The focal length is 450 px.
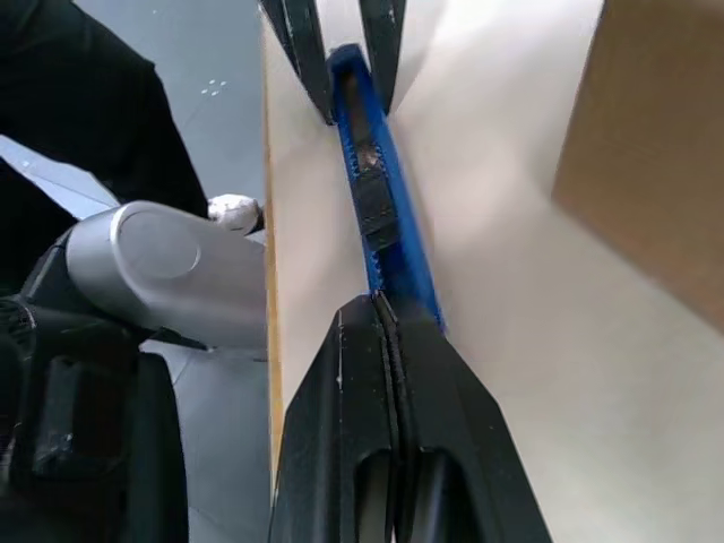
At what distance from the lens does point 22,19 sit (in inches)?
16.89

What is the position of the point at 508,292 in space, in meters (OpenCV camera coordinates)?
(0.040, 0.005, 0.113)

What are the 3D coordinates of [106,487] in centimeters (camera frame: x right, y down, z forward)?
(-12.1, 10.6, 22.2)

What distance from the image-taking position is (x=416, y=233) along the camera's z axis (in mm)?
116

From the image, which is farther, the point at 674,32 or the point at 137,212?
the point at 137,212

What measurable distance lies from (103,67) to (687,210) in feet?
1.873

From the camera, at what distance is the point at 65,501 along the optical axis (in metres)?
0.201

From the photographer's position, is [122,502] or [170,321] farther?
[170,321]

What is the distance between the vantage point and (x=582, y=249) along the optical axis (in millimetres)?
111

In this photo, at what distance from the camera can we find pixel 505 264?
0.116 metres

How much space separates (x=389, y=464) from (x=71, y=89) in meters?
0.567

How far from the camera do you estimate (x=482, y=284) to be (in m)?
0.115

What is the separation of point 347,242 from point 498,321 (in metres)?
0.048

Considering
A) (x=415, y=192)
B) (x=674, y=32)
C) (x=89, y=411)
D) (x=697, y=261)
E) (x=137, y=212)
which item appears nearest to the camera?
(x=674, y=32)

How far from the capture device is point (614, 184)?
0.092 m

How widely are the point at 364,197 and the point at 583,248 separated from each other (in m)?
0.058

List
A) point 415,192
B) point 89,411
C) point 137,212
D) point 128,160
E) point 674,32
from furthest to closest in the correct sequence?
point 128,160, point 137,212, point 89,411, point 415,192, point 674,32

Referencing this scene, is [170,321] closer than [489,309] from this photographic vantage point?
No

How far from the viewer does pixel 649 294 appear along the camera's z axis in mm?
103

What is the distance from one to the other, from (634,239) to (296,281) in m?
0.087

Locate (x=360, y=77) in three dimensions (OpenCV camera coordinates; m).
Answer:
(0.003, -0.064, 0.146)

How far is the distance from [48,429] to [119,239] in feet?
0.414

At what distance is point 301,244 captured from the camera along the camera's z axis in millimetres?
139
